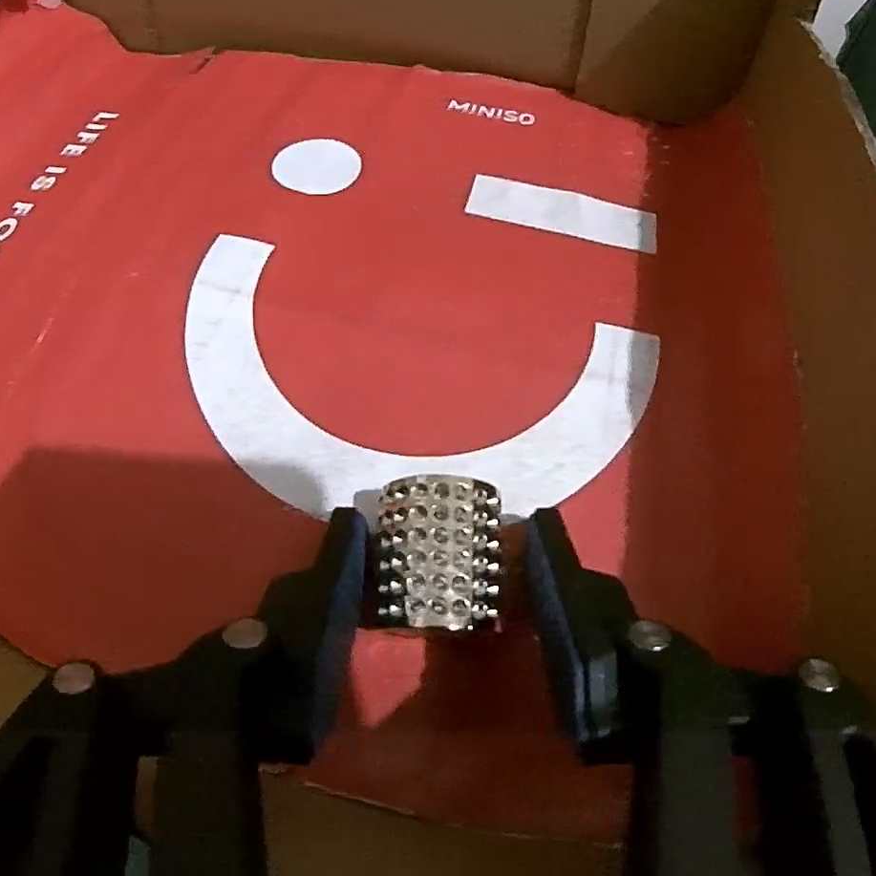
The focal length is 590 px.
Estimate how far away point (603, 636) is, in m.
0.080
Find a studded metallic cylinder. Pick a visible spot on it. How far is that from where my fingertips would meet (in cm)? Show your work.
Where the fingertips would meet: pixel (448, 538), depth ~ 12.9 cm
Studded metallic cylinder: pixel (438, 526), depth ~ 11.0 cm
Forward = object depth - fingertip depth = 11.0 - 12.9 = -1.9 cm
Right of the fingertips ~ -0.2 cm
Down from the fingertips ~ -0.8 cm
Total distance = sqrt(forward**2 + right**2 + down**2) = sqrt((-1.9)**2 + (-0.2)**2 + (-0.8)**2) = 2.1 cm
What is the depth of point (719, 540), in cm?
12.2
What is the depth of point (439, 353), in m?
0.157
